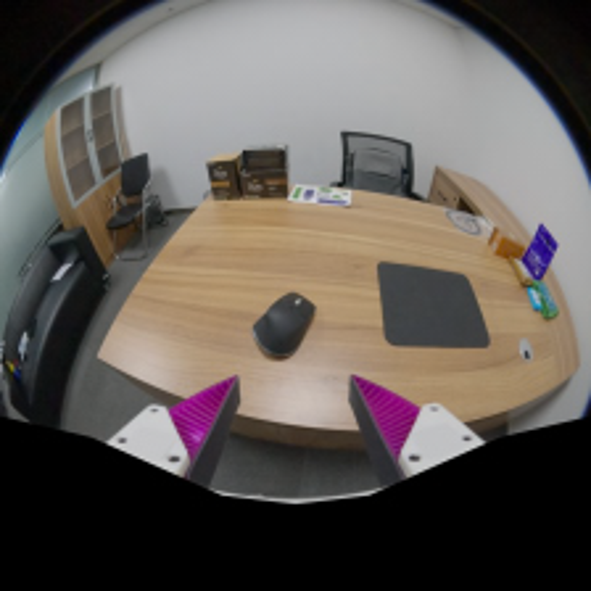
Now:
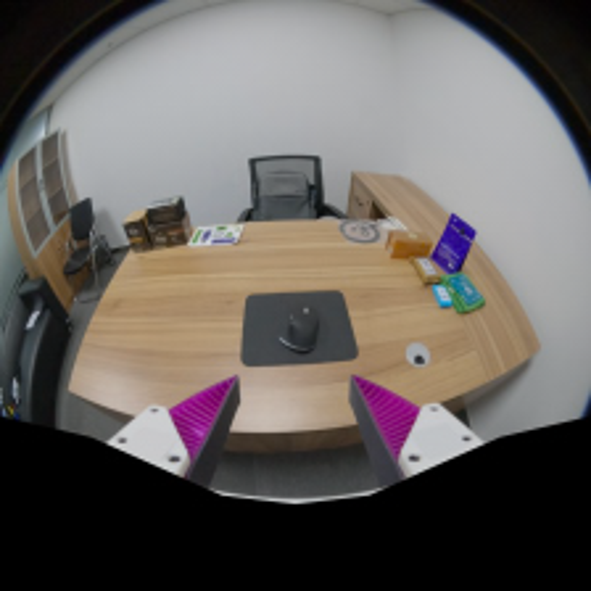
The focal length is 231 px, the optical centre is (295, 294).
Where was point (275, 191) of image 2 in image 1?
[370, 167]
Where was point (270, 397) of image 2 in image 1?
[420, 384]
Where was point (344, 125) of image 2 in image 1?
[426, 119]
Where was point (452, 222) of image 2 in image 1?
[540, 232]
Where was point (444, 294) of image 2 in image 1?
[536, 297]
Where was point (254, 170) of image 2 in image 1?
[346, 143]
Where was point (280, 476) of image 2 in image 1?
[331, 474]
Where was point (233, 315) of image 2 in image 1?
[366, 281]
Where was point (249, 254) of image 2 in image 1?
[366, 220]
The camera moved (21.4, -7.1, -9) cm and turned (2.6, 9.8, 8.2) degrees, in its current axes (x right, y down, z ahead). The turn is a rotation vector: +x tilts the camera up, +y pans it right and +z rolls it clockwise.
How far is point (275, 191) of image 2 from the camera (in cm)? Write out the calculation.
Match in image 1: (370, 167)
Lens distortion: too large to triangulate
Depth by eye ≈ 116.5 cm
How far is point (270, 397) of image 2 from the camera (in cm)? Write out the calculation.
Match in image 1: (420, 384)
Lens distortion: too large to triangulate
Depth by eye ≈ 42.4 cm
